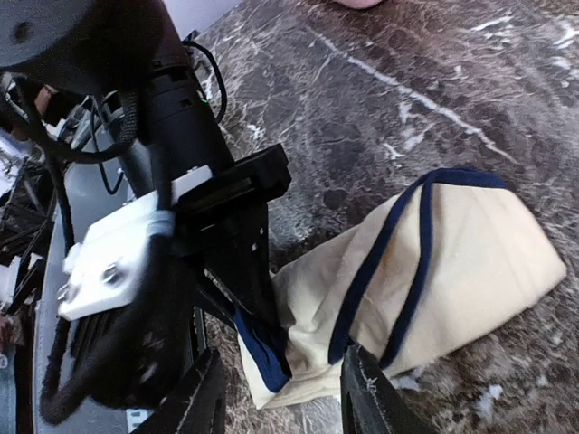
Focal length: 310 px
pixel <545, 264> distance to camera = 111 millimeters.
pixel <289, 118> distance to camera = 265 millimeters.
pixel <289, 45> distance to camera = 318 millimeters.
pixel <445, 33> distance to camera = 203 millimeters.
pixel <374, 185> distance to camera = 193 millimeters.
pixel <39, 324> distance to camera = 472 millimeters.
